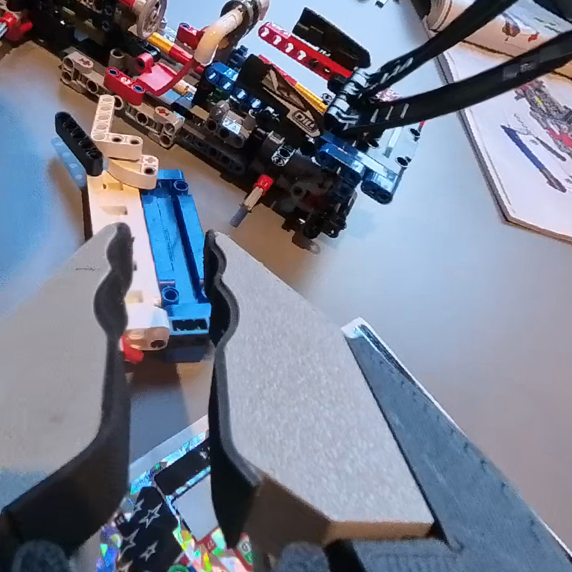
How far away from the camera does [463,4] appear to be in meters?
0.514

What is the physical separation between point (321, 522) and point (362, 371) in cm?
3.1

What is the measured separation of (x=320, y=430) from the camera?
0.080 meters

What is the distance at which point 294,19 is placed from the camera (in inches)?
16.64

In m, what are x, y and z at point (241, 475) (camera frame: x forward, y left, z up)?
(0.070, 0.007, -0.026)

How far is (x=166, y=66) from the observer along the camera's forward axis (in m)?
0.265

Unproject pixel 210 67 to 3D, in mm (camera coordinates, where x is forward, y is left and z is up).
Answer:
(240, 39, 105)

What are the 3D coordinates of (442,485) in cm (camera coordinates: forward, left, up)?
(7.5, -1.9, -2.7)

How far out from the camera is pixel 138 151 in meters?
0.218

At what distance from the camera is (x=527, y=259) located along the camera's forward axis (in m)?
0.355

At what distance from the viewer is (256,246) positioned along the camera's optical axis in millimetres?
251

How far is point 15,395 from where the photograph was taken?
7.3 cm

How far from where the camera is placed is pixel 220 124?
26.0 cm
